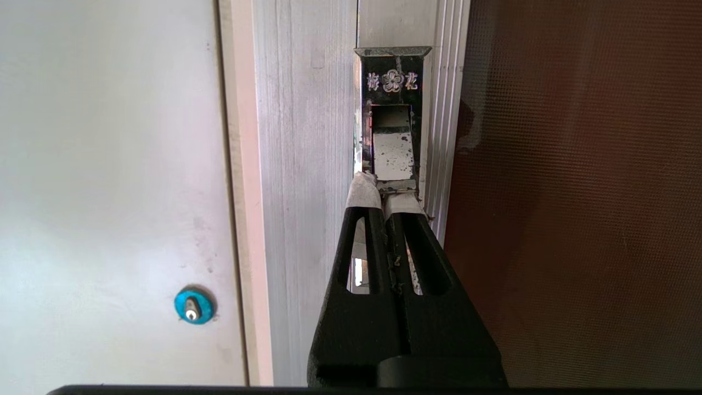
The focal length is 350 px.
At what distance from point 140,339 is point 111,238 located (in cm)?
13.2

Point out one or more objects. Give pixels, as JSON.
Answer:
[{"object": "door", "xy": [576, 191]}, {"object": "metal latch", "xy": [391, 127]}]

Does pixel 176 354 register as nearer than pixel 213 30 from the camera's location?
No

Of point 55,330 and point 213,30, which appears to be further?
point 55,330

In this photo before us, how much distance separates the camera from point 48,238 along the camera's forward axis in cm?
38.8

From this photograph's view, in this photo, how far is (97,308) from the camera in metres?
0.413

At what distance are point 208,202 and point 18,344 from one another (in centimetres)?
33.1

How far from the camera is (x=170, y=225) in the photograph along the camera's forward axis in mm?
371

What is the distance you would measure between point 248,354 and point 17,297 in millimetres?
279

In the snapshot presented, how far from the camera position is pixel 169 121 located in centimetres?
33.4

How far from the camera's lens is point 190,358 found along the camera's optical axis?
42.6 cm

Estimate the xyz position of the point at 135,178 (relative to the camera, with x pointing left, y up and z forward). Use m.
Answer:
(0.219, 0.021, 0.357)

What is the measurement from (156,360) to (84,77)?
1.079 ft

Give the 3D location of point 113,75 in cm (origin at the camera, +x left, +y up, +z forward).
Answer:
(22.0, 11.4, 32.4)

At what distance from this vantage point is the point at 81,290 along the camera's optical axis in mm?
406

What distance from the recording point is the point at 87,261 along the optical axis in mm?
393

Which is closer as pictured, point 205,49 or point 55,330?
point 205,49

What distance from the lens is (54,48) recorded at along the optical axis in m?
0.319
